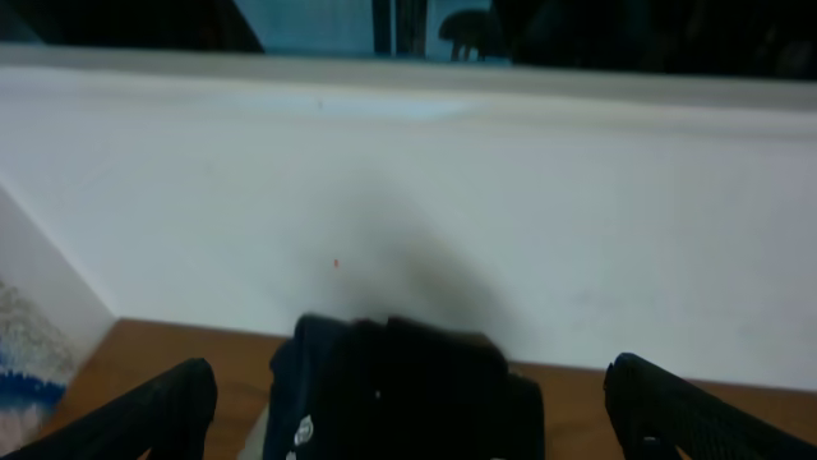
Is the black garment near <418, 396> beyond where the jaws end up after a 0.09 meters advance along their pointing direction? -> yes
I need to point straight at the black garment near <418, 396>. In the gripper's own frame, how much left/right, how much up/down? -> right by 0.006 meters, down by 0.245 meters
